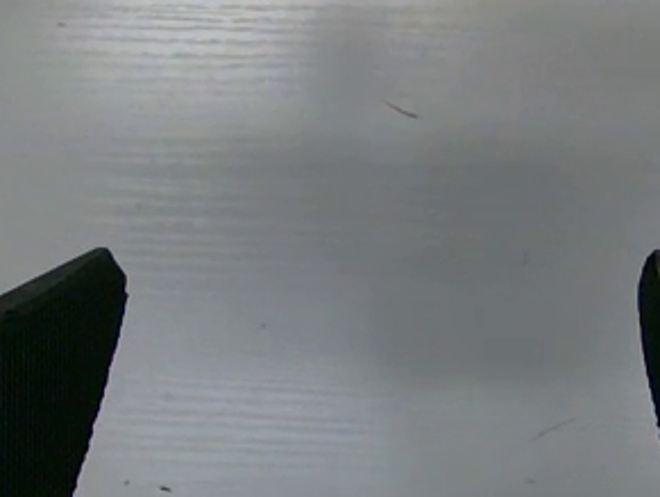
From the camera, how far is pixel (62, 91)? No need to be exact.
30 cm
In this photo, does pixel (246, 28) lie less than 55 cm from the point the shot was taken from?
yes
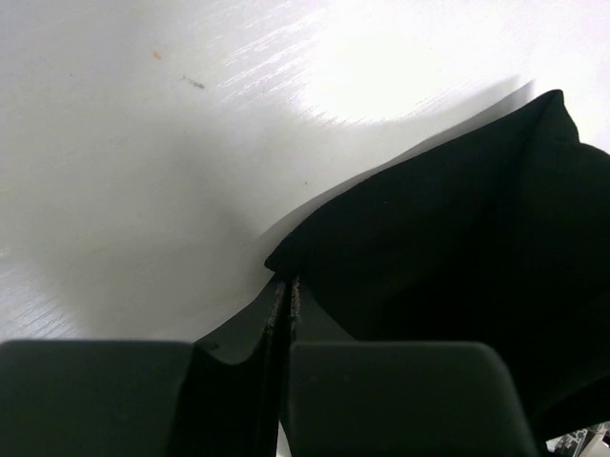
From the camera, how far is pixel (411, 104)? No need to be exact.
15 cm
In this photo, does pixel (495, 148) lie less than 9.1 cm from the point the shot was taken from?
no
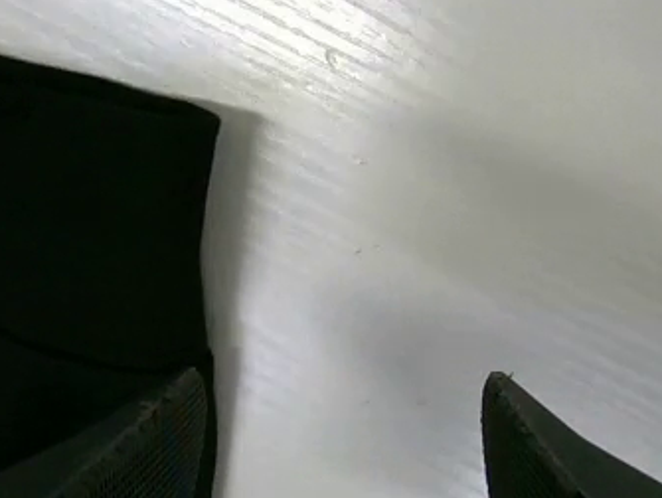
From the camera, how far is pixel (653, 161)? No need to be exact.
17 cm
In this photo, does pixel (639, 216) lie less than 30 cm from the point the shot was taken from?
yes
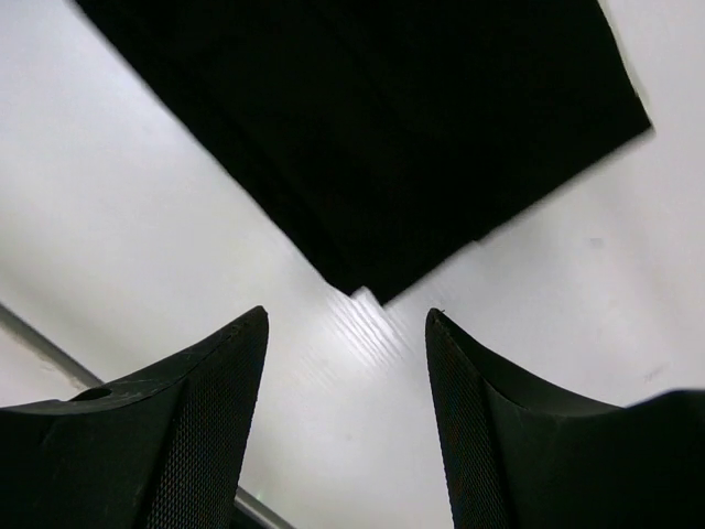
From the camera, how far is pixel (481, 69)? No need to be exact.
20 cm
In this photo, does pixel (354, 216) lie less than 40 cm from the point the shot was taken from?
yes
